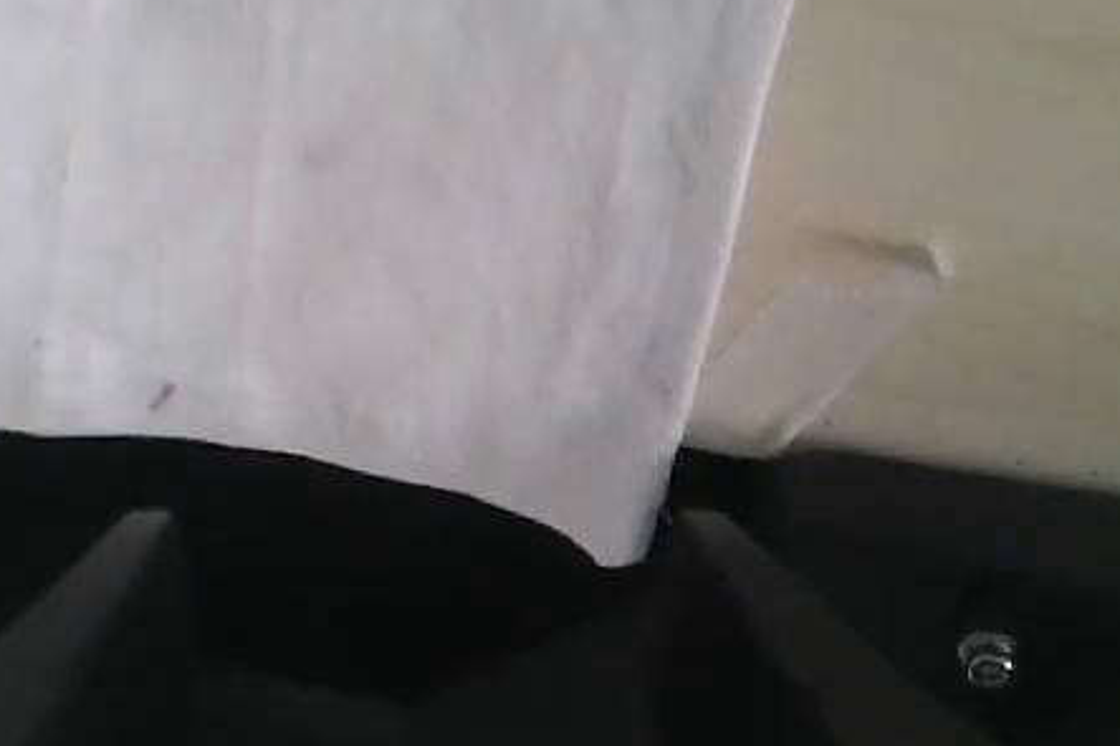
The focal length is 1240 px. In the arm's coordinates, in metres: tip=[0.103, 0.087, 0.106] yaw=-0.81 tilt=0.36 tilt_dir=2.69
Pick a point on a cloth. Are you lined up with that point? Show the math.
Cloth: at (254, 82)
Going straight down, the gripper lands at: (627, 185)
Gap right in the picture ≈ -0.069 m
Gap up in the picture ≈ 0.010 m
Picture right, in the arm's axes = (cos(yaw), sin(yaw)) = (cos(-0.81), sin(-0.81)) = (0.689, -0.724)
Picture up, in the arm's axes = (-sin(yaw), cos(yaw)) = (0.724, 0.689)
Move = gap right · picture right + gap up · picture up = -0.069 · (0.689, -0.724) + 0.010 · (0.724, 0.689) = (-0.040, 0.057) m
Target = tip + move = (0.103, 0.087) + (-0.040, 0.057) = (0.063, 0.144) m
Distance to move = √((-0.040)² + 0.057²) = 0.070 m
Lined up (within 0.02 m)? 0.070 ≥ 0.02, so no
